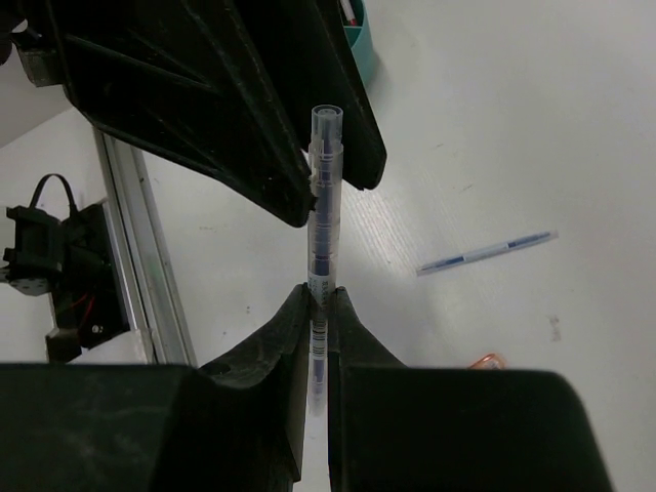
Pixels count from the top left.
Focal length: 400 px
(1) How far is the white table near x=492, y=123 from me, looking through this camera, in mm? Reply in plain English.
Solution: 475 mm or so.
(2) depth from camera for the spot at x=188, y=282
(Unit: mm) Reply in plain English.
Solution: Its depth is about 520 mm.
(3) Find the distance between the spot at x=503, y=244 and the camera. (Unit: mm) Reply in plain English.
Solution: About 436 mm.
(4) Which of the spot at x=457, y=224 and the spot at x=76, y=121 is the camera farther from? Reply in plain English.
Solution: The more distant is the spot at x=76, y=121.
(5) How much distance separates the camera from the spot at x=92, y=358, in mm? Reply in plain English.
Solution: The camera is 517 mm from the spot at x=92, y=358.
(6) For this photo, is the spot at x=365, y=340 or the spot at x=358, y=301 closer to the camera? Reply in plain English.
Solution: The spot at x=365, y=340 is closer to the camera.
